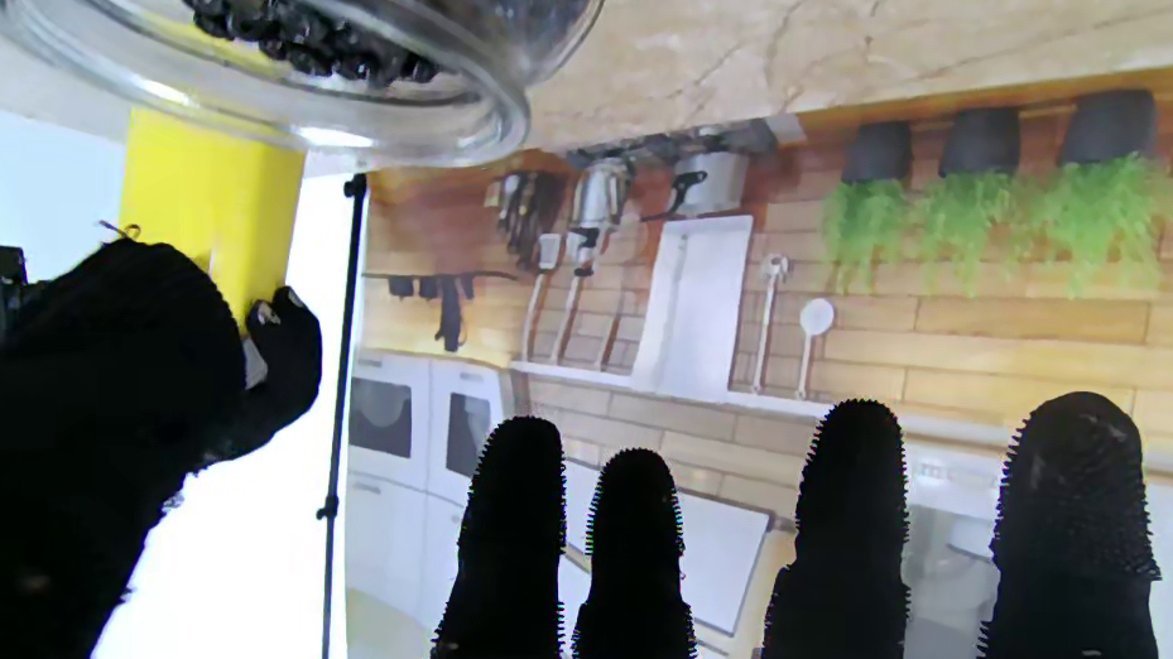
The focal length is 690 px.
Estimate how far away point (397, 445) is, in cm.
113.9
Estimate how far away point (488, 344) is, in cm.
89.5
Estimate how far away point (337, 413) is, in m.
1.262
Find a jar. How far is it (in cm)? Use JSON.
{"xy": [352, 66], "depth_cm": 16.5}
